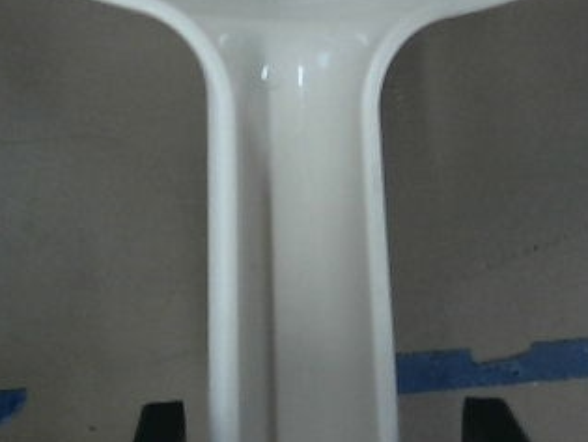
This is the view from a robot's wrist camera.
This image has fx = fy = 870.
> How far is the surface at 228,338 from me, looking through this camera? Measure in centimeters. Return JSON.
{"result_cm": 13.9}
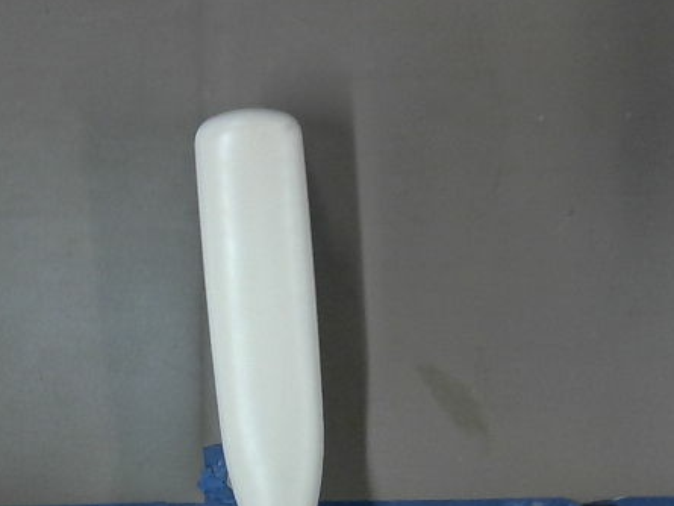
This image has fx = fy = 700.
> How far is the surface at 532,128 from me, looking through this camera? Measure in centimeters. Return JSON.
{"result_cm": 30.6}
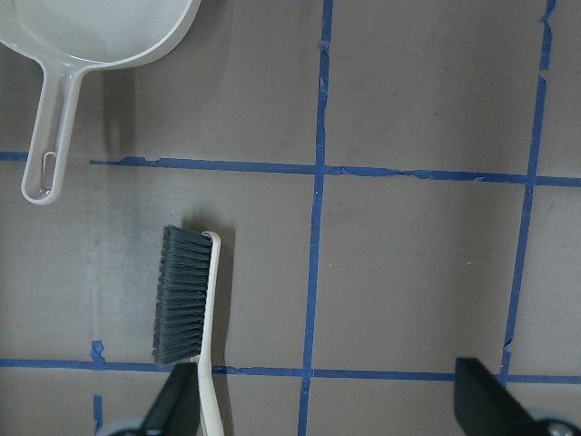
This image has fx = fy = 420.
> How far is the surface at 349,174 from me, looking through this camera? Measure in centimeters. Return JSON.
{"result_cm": 46.5}
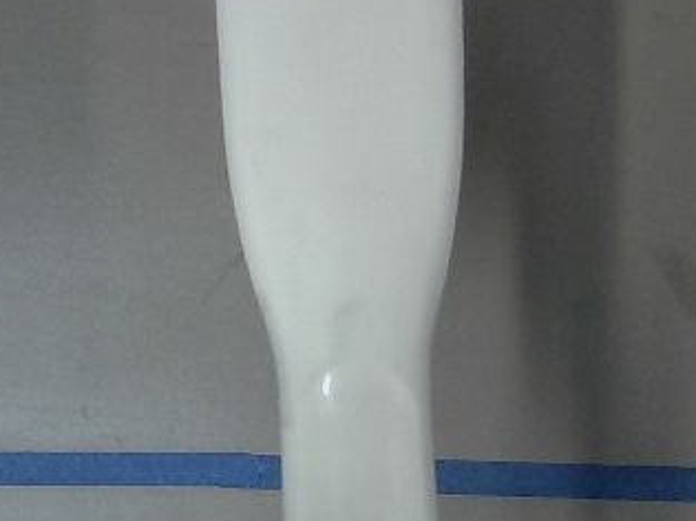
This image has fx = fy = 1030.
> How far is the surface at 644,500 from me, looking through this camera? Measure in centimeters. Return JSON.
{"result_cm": 28.8}
